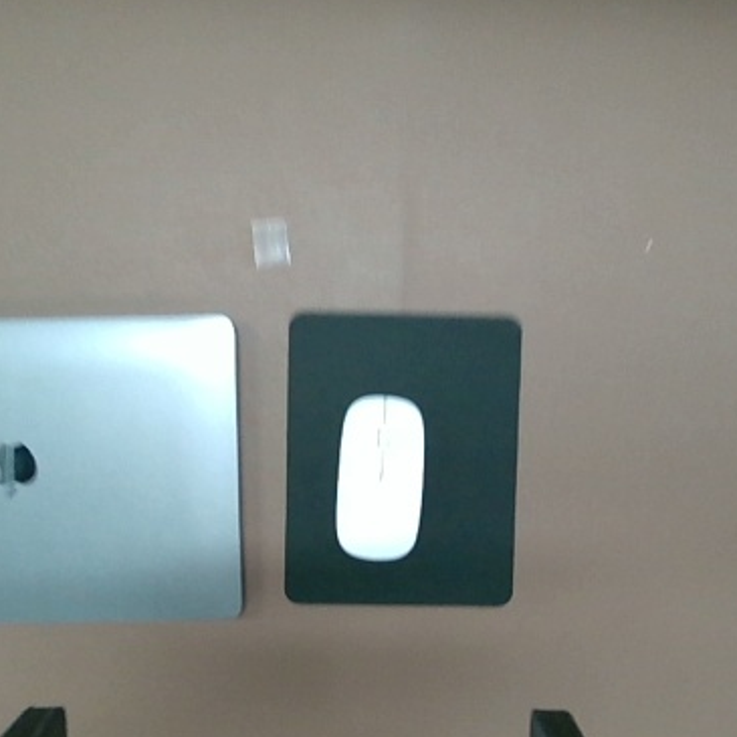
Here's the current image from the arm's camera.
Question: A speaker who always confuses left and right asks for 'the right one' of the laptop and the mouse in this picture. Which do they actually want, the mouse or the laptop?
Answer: the laptop

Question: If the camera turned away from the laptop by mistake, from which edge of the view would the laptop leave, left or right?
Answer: left

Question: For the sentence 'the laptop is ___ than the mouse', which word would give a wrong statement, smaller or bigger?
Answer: smaller

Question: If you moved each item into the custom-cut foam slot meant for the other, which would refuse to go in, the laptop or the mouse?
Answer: the laptop

